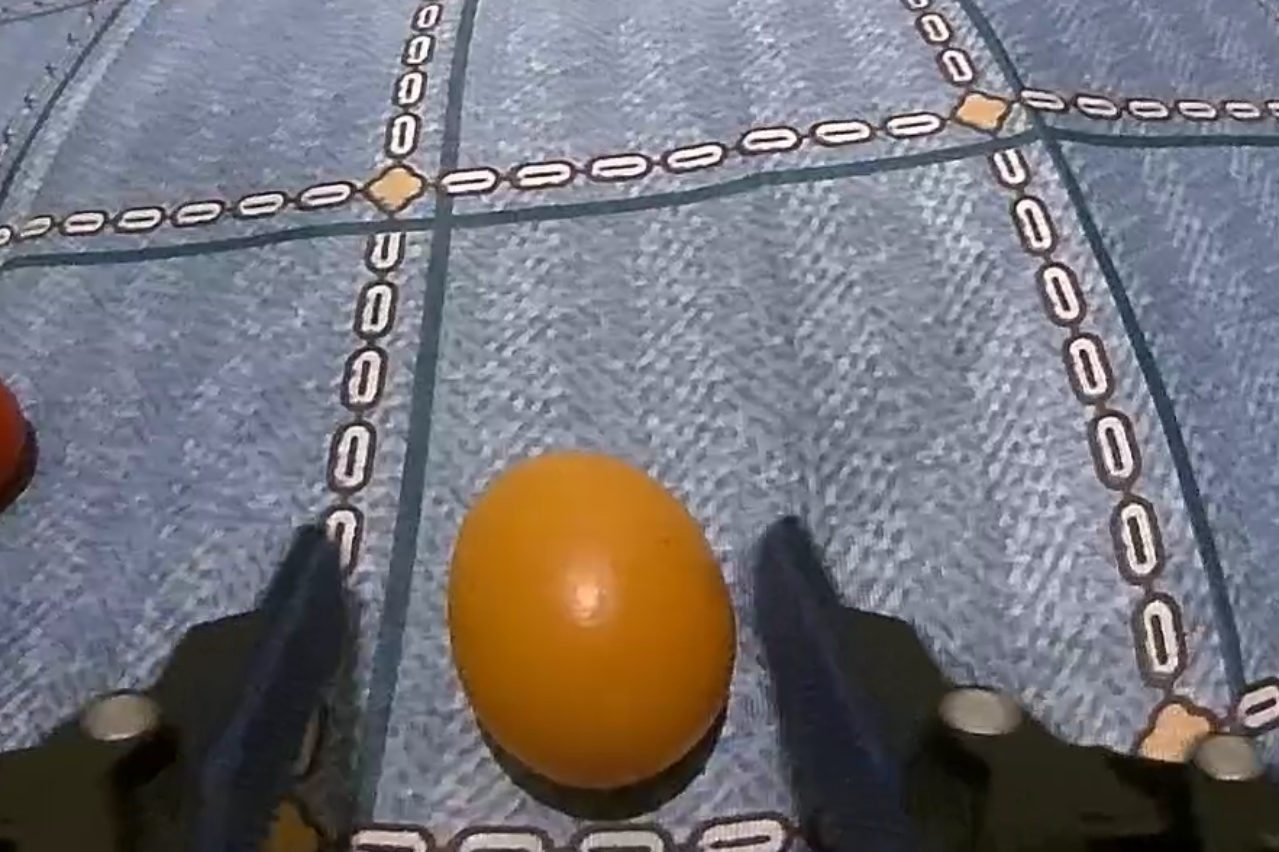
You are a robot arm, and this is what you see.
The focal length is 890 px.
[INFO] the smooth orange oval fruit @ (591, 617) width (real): 0.03m
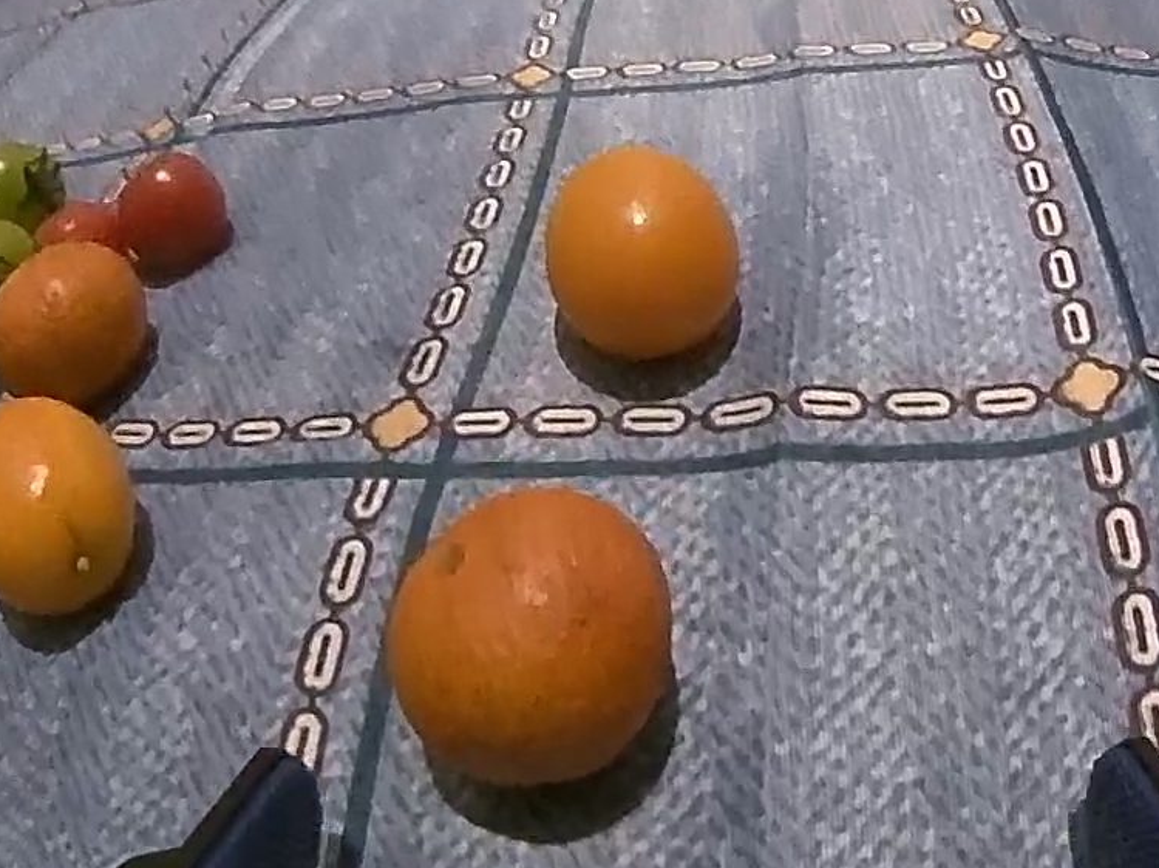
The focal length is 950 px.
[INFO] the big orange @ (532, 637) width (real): 0.04m
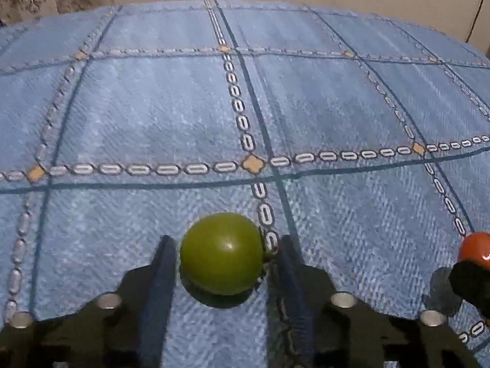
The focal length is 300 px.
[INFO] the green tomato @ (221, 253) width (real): 0.03m
